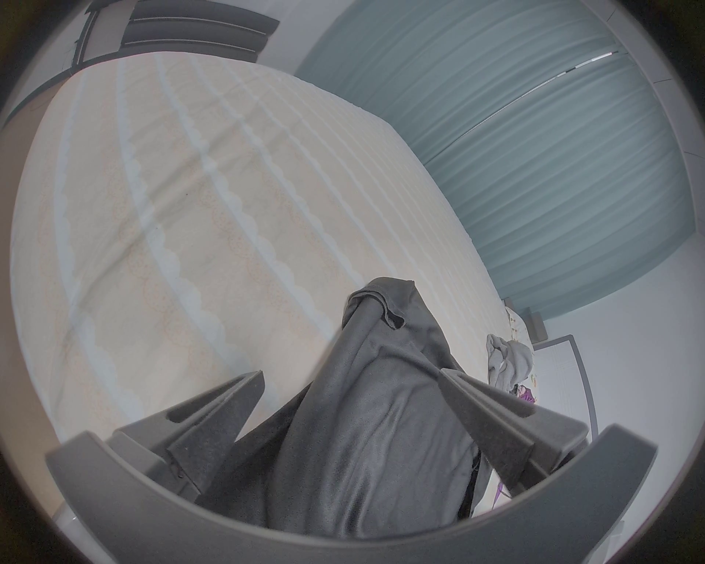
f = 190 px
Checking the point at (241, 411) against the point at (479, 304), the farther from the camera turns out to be the point at (479, 304).
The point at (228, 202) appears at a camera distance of 15 cm.
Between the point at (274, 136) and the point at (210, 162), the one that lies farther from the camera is the point at (274, 136).
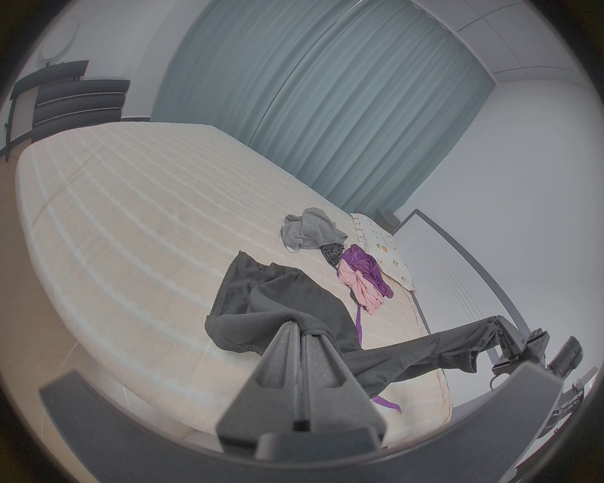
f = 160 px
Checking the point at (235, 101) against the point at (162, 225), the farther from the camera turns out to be the point at (235, 101).
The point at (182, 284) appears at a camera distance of 26 cm.
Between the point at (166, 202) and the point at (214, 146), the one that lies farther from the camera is the point at (214, 146).
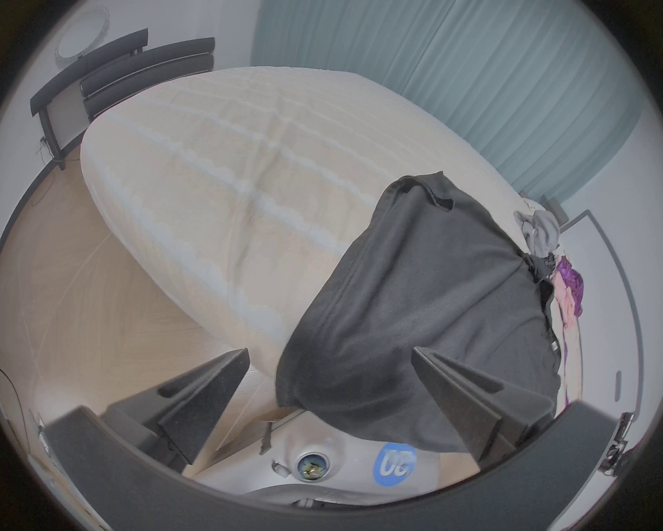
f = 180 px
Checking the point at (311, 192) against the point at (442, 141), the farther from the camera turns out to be the point at (442, 141).
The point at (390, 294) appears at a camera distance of 14 cm.
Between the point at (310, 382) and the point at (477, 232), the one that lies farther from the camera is the point at (477, 232).
